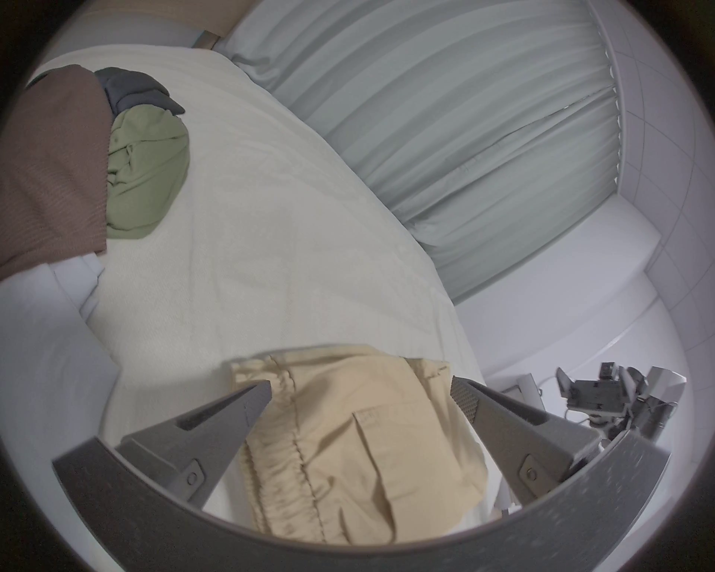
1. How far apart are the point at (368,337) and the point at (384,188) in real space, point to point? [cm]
113.1 centimetres.
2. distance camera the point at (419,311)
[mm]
493 millimetres.
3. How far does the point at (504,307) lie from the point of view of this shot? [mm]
1730 millimetres.
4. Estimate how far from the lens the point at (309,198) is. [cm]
33.0 centimetres.
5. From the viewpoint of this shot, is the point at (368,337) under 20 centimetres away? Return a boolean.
False
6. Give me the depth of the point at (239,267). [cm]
15.5 centimetres.
